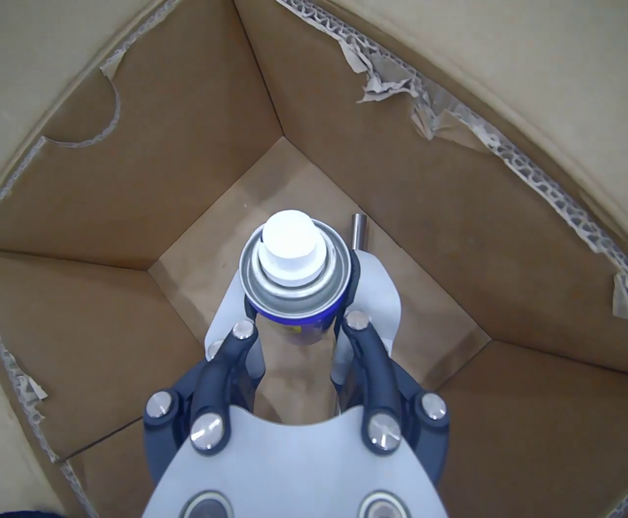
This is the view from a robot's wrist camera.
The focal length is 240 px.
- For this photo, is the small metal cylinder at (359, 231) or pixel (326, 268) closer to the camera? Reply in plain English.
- Between the small metal cylinder at (359, 231) and pixel (326, 268), the lens is nearest to pixel (326, 268).
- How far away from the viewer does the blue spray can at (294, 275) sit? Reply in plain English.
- Looking through the camera, the blue spray can at (294, 275) is about 80 millimetres away.
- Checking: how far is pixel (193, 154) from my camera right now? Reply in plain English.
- From the viewpoint of this photo, pixel (193, 154) is 193 millimetres away.
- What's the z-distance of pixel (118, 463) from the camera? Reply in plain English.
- Along the camera's viewing axis, pixel (118, 463) is 126 millimetres out.
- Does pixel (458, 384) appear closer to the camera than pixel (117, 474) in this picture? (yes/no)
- no
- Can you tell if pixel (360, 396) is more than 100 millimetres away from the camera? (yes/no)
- no
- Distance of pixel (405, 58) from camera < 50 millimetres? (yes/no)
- no
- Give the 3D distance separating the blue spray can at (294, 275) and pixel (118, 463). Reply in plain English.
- The distance of the blue spray can at (294, 275) from pixel (118, 463) is about 155 millimetres.
